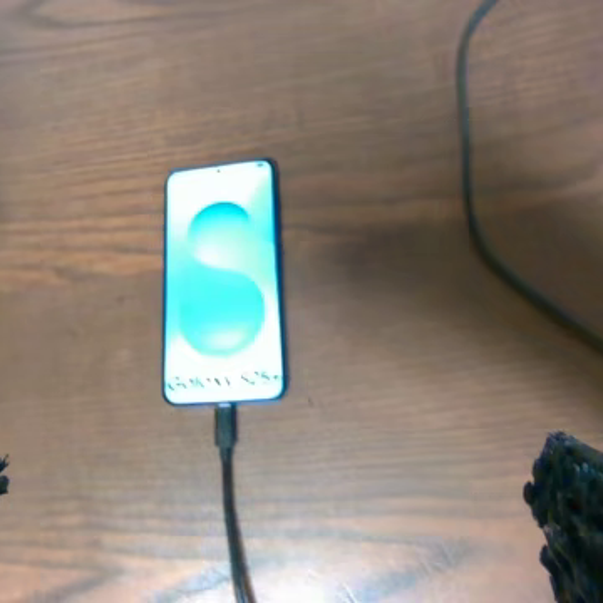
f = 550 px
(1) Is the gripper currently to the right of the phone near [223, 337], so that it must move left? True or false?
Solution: true
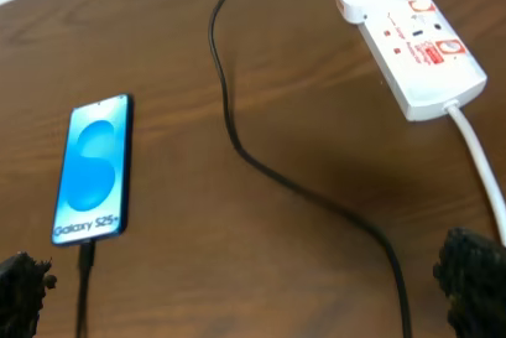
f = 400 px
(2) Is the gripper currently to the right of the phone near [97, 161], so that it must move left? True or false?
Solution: true
